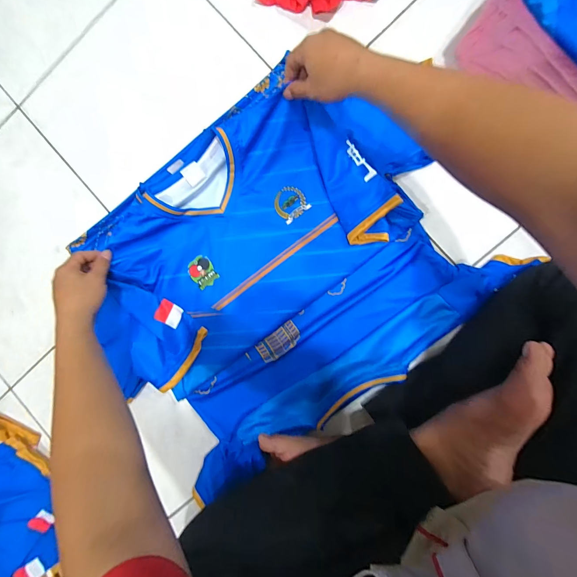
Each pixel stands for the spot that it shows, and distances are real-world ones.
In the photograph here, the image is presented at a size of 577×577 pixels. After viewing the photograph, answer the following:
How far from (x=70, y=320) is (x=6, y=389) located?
384 mm

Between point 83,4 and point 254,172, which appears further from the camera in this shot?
point 83,4

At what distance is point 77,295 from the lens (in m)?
0.41

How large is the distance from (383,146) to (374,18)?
9.21 inches

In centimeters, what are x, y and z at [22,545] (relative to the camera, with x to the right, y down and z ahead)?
(-50.4, 48.4, 54.1)

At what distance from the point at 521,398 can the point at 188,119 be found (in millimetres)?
741

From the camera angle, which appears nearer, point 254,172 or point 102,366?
point 102,366

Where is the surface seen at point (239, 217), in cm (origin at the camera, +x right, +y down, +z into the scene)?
(-8.8, -12.7, 51.2)

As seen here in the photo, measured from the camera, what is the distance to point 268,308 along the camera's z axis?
0.54 metres

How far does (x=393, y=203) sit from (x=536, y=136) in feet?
0.74

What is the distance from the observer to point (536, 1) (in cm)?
35.5

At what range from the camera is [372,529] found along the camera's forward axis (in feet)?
1.38

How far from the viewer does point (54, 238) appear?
0.55 meters

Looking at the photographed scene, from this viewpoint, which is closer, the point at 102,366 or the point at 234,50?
the point at 102,366

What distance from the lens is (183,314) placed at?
0.53 m

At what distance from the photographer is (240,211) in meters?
0.51

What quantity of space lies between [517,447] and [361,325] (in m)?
0.25

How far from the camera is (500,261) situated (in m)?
0.51

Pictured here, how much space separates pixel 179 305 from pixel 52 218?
314 mm

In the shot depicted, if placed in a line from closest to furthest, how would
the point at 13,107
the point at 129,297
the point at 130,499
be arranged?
the point at 130,499 → the point at 129,297 → the point at 13,107

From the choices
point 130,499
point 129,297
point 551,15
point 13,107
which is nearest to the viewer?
point 130,499

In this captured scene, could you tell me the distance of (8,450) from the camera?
0.57 m

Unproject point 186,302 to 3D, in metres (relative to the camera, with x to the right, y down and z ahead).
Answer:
(-0.188, 0.024, 0.530)
